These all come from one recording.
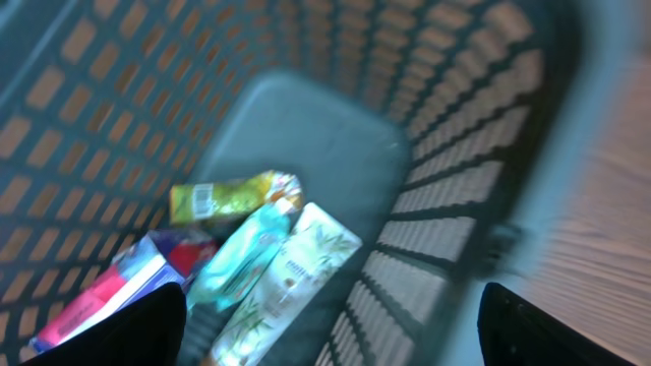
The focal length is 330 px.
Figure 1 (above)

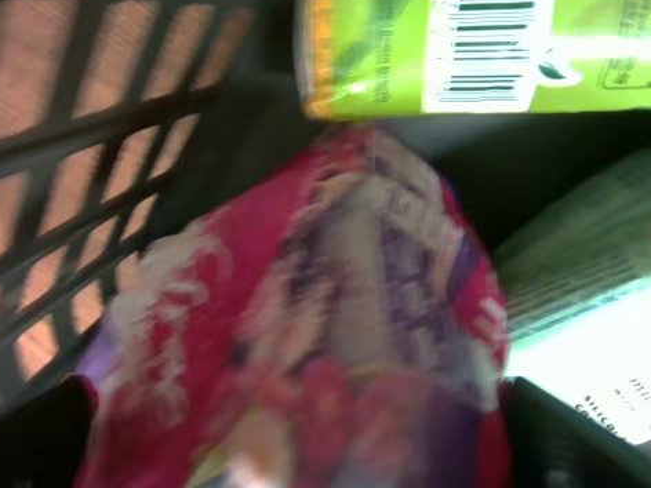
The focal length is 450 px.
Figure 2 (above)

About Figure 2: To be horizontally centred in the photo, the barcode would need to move left.
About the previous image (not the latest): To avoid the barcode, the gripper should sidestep right.
